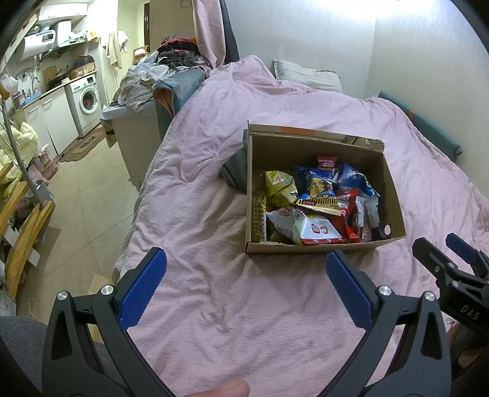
<question>Which of these two is further from the camera: the dark grey cloth, the open cardboard box?</question>
<answer>the dark grey cloth</answer>
<question>Compare the clothes-piled cabinet with the pink bedsheet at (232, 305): which one is closer to the camera?</question>
<answer>the pink bedsheet</answer>
<question>Which lies at the greater depth: the white-and-red bag at (316, 232) or the yellow-green bag at (279, 186)?</question>
<answer>the yellow-green bag</answer>
<question>will need to grip the yellow-green bag at (279, 186), how wide is it
In millimeters, please. No need to be exact.</question>
<answer>approx. 52 mm</answer>
